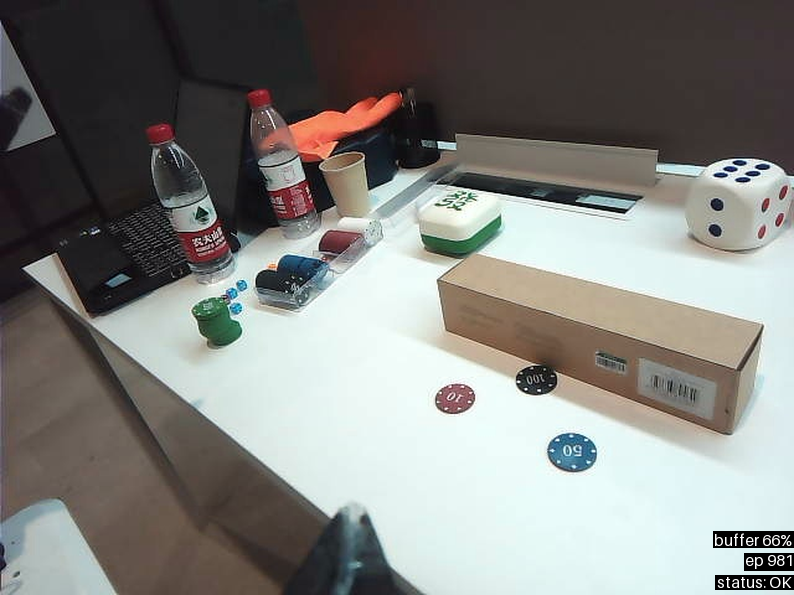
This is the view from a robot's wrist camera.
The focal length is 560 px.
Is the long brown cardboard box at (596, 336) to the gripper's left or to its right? Right.
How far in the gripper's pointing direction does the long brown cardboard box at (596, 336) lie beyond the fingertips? About 33.9 centimeters.
